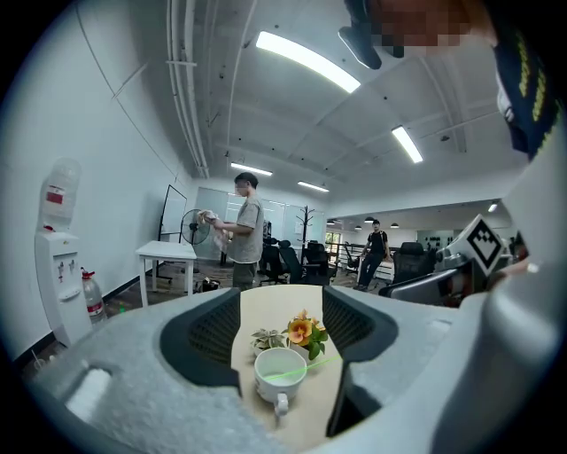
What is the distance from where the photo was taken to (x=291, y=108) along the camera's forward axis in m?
2.33

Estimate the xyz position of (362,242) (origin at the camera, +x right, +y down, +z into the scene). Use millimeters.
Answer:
(3372, 748, 5237)

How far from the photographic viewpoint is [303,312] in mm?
307

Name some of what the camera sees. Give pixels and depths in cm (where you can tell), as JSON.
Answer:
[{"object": "stick", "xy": [301, 370]}, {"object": "cup", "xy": [280, 370]}, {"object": "person", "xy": [244, 233], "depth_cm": 120.0}]

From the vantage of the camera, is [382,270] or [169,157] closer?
[169,157]

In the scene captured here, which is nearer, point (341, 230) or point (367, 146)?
point (367, 146)

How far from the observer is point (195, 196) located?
387.5 cm

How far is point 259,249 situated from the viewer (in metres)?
1.31

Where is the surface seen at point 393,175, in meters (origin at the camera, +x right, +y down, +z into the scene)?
(3.857, -1.760, 3.776)

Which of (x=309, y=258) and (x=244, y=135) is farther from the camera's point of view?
(x=244, y=135)

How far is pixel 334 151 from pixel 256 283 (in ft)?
13.71

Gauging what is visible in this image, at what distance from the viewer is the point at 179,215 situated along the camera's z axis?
2608mm

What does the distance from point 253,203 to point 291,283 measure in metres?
1.36

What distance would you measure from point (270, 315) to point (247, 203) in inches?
38.47

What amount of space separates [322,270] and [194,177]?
4.68m

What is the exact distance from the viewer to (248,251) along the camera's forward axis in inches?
48.39

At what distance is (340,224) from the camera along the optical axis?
5.78 meters

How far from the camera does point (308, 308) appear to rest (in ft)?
1.95
